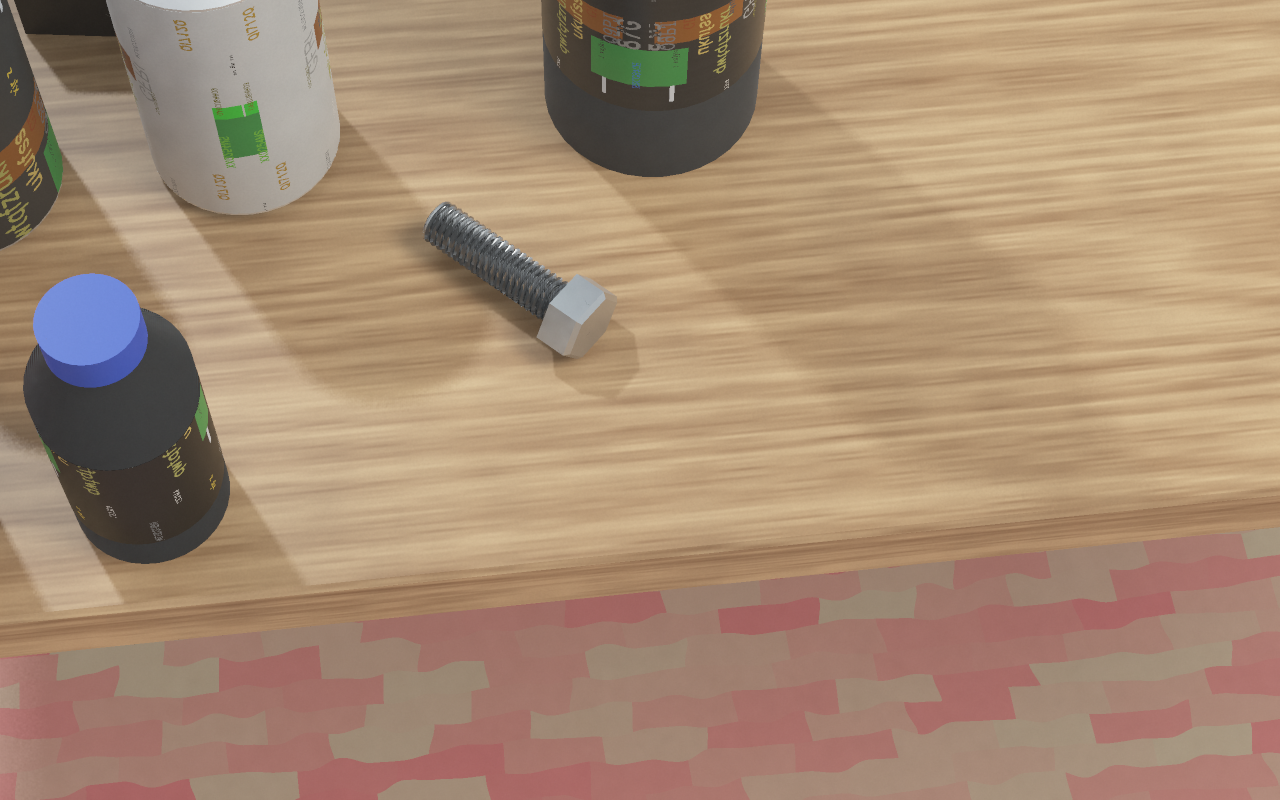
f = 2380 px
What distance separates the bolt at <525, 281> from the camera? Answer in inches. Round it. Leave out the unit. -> 31
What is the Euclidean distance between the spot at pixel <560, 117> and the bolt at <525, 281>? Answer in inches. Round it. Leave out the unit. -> 3
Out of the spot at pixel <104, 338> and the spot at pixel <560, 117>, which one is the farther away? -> spot at pixel <560, 117>
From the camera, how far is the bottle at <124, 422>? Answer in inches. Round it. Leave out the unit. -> 27
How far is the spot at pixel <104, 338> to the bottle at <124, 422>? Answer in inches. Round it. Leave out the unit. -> 1
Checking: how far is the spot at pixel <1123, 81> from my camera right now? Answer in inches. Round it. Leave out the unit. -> 34
